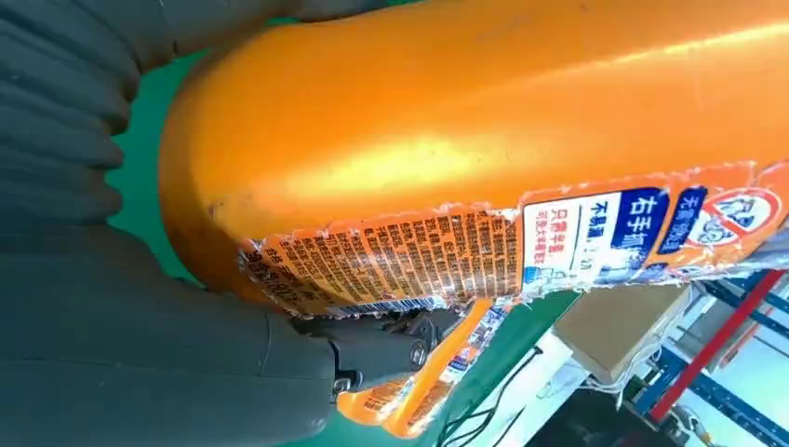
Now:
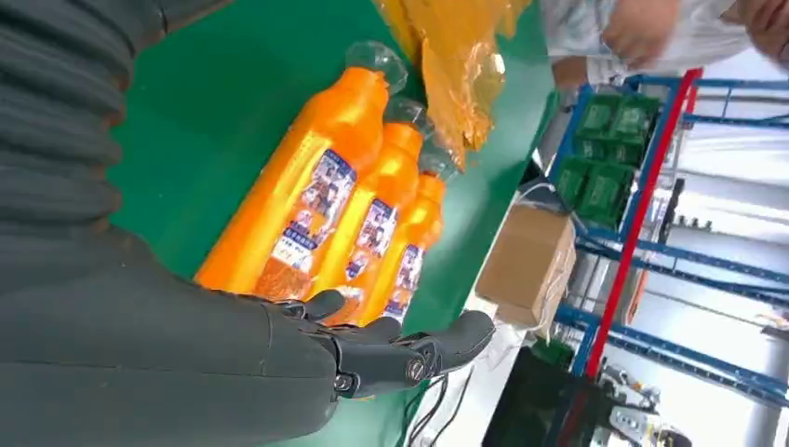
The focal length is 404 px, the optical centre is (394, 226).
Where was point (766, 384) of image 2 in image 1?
out of view
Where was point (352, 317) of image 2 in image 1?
hidden
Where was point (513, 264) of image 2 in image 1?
[604, 316]
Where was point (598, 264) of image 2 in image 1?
[704, 294]
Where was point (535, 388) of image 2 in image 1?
[587, 411]
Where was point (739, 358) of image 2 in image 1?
out of view
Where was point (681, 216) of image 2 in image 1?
out of view
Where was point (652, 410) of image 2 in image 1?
out of view
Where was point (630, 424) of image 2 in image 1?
out of view
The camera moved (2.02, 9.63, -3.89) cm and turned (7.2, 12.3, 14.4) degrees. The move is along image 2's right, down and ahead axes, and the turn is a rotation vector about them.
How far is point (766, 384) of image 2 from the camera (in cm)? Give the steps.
Match in image 1: out of view, so can't triangulate
Depth by eye ≈ 181.6 cm
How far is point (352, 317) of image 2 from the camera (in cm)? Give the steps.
Match in image 1: hidden, so can't triangulate
Depth by eye ≈ 39.0 cm
